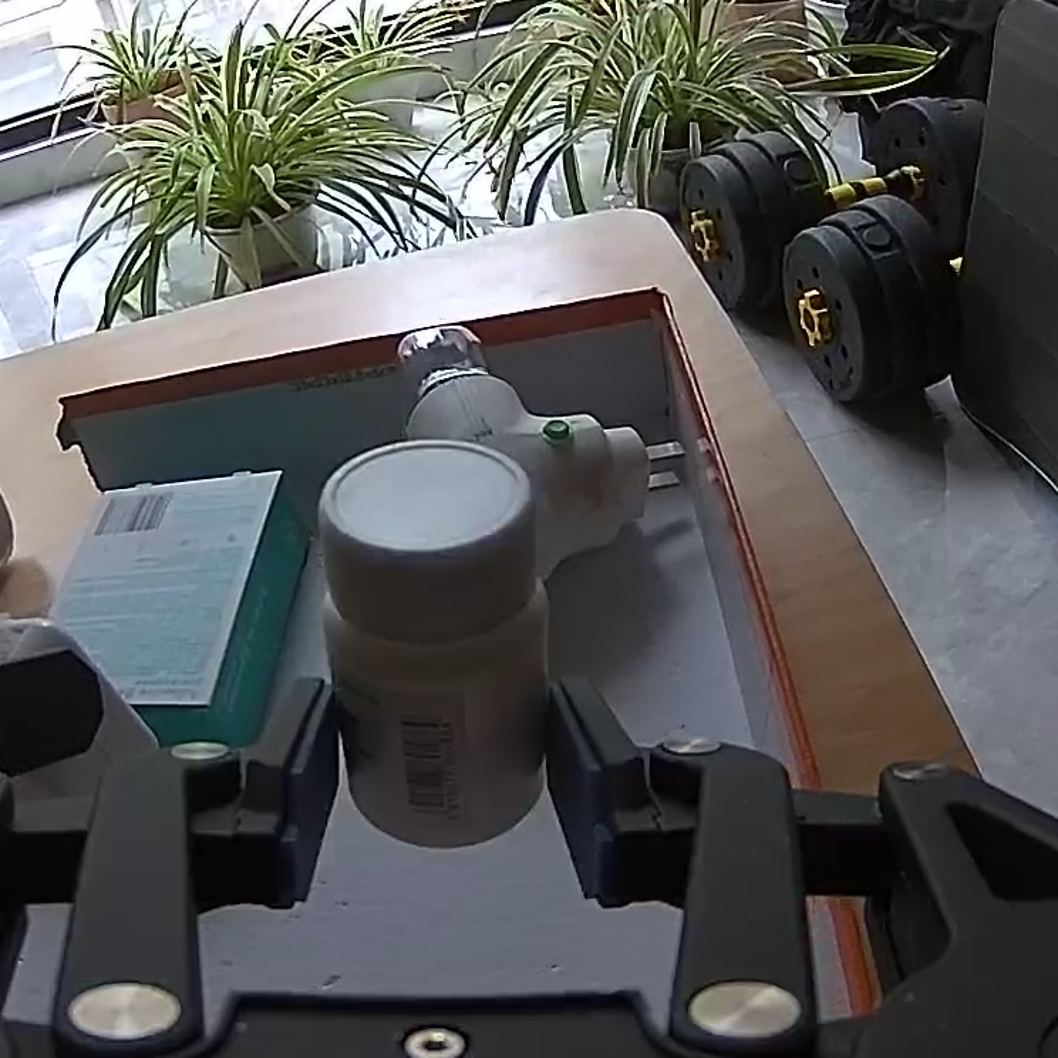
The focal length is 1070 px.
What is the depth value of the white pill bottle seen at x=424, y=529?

Looks like 0.119 metres.

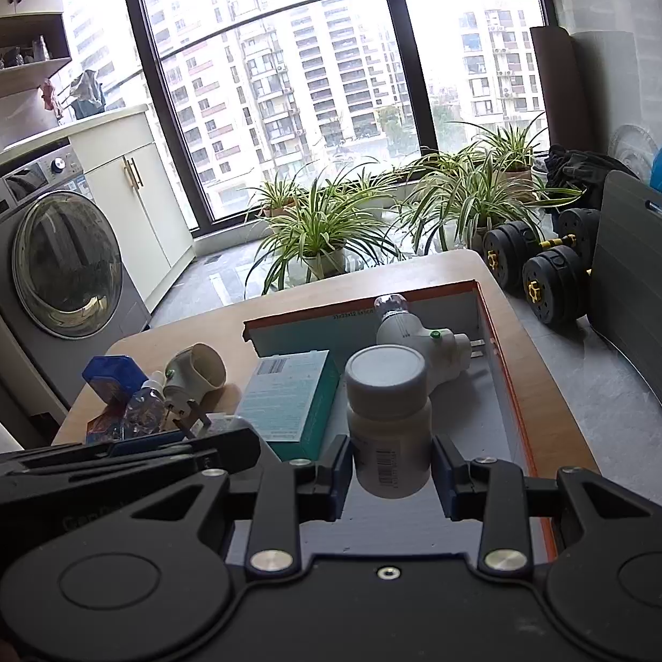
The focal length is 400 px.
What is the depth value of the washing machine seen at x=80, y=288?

Looks like 0.995 metres.

